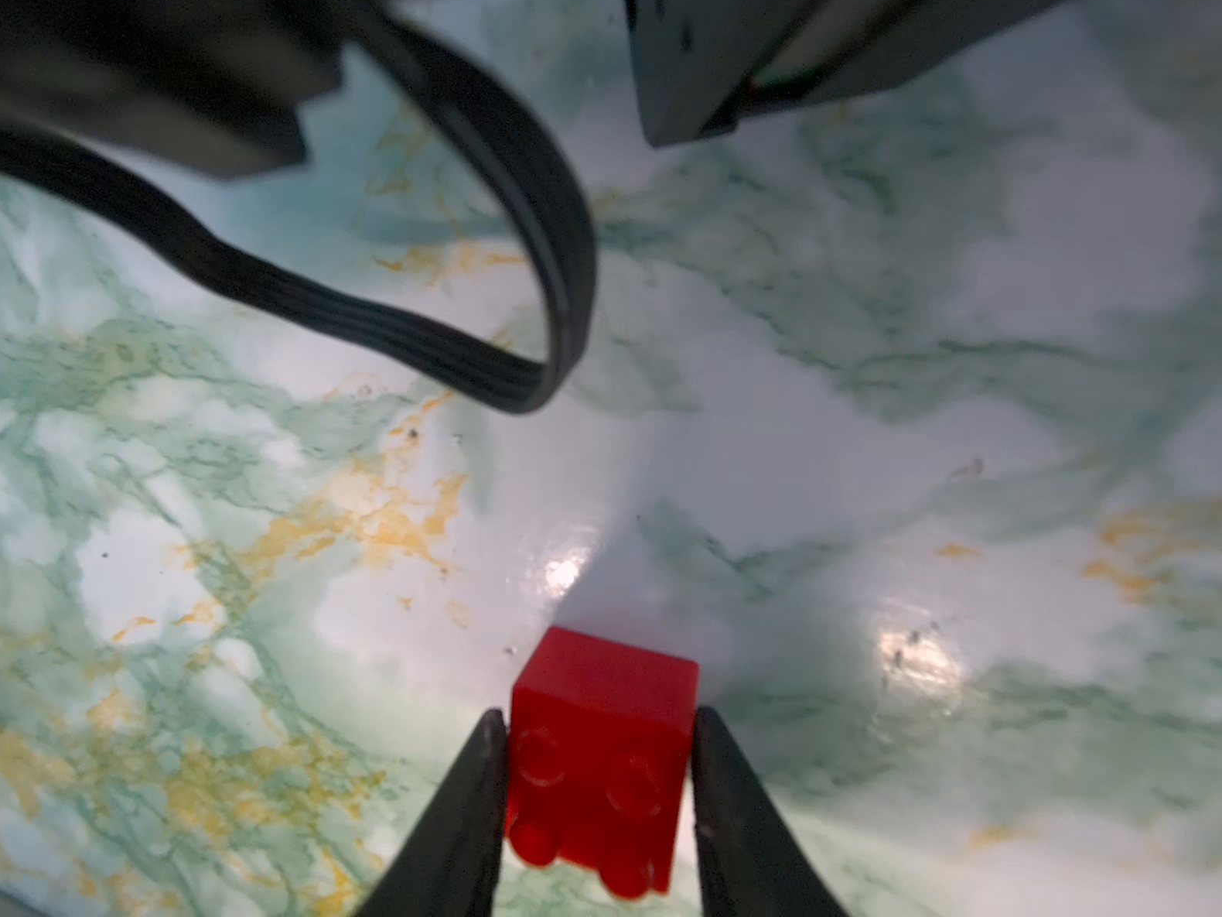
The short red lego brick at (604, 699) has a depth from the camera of 3.4 inches.
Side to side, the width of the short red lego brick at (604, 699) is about 1.1 inches.
